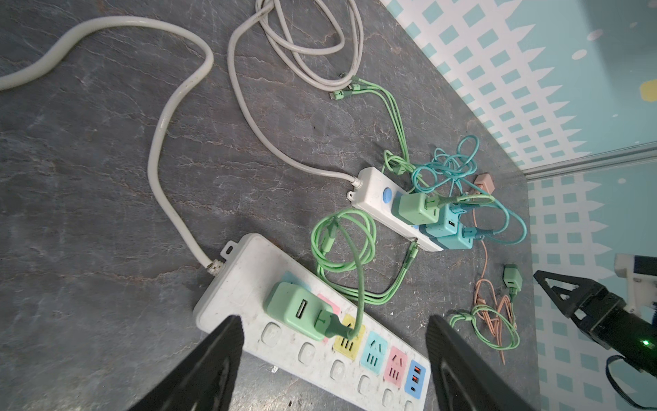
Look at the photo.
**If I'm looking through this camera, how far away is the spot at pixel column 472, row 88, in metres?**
Roughly 0.584 m.

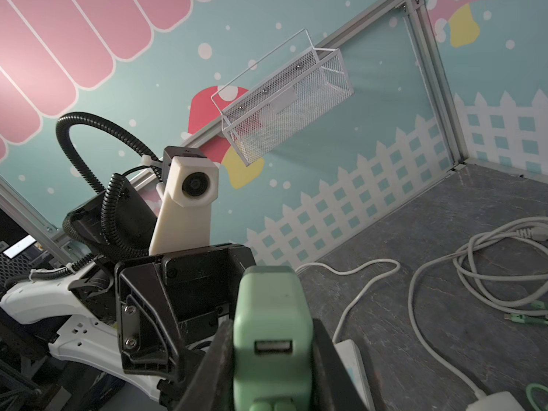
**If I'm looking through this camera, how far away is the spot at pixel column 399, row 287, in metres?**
Roughly 0.481 m.

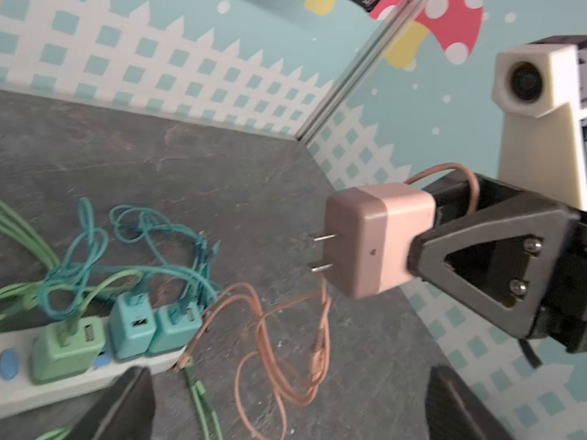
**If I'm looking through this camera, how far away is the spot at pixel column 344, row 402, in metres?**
Roughly 0.546 m.

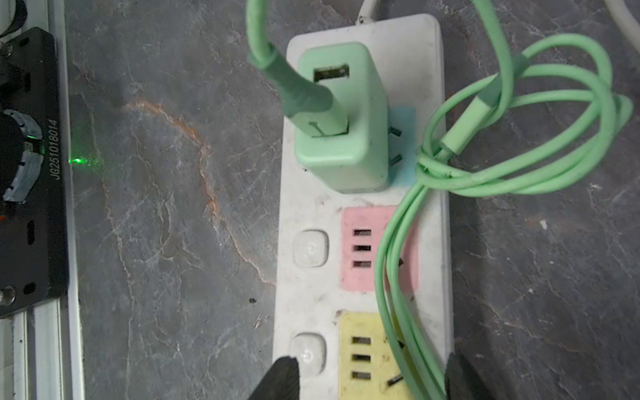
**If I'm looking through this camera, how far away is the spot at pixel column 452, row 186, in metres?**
Roughly 0.111 m.

